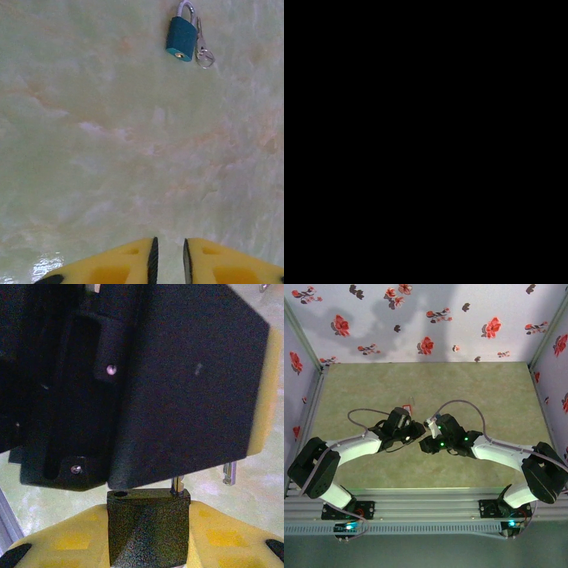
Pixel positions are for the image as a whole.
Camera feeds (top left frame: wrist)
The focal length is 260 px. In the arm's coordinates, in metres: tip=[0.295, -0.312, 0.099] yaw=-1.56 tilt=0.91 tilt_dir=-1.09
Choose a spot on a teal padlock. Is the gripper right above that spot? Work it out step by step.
Teal padlock: at (181, 38)
Going straight down, the gripper lands at: (66, 191)
Offset right in the picture ≈ 0.086 m
Offset up in the picture ≈ 0.102 m
Picture right, in the arm's axes = (cos(yaw), sin(yaw)) = (cos(-1.56), sin(-1.56)) = (0.011, -1.000)
Picture up, in the arm's axes = (-sin(yaw), cos(yaw)) = (1.000, 0.011)
Move = offset right × picture right + offset up × picture up = 0.086 × (0.011, -1.000) + 0.102 × (1.000, 0.011) = (0.103, -0.085) m
Goal = tip + move = (0.295, -0.312) + (0.103, -0.085) = (0.398, -0.397) m
Length of the move = √(0.103² + (-0.085)²) = 0.134 m
Lined up (within 0.02 m)? 0.134 ≥ 0.02, so no
